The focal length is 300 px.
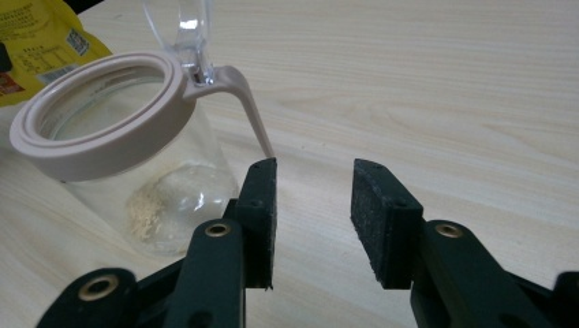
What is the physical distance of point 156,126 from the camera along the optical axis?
0.403 ft

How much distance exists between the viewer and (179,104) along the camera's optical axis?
0.132m

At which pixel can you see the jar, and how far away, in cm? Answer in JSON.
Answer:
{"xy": [137, 178], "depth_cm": 14.1}

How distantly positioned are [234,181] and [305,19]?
0.847ft

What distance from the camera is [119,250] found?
0.191 meters

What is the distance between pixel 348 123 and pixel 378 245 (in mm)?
166

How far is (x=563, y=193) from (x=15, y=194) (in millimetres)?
389

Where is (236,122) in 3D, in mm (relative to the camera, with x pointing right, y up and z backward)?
(-45, 36, -258)

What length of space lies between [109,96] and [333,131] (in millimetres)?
152

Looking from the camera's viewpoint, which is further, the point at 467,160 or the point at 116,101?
the point at 467,160

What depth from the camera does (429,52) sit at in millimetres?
281

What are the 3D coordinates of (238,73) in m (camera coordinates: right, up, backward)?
(-0.025, 0.045, -0.149)

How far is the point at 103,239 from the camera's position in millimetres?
199

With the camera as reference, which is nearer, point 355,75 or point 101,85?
point 101,85

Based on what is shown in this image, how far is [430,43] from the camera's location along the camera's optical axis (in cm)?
29.1

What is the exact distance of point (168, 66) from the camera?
0.143 m

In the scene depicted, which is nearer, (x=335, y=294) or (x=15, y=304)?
(x=335, y=294)

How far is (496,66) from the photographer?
0.828ft
